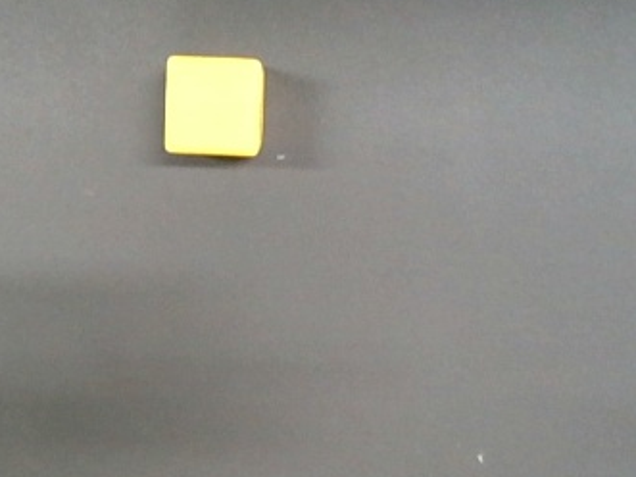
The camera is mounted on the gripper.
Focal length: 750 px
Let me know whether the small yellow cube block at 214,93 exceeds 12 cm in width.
no
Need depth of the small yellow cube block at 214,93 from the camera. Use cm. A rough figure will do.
The distance from the camera to the small yellow cube block at 214,93 is 39 cm.
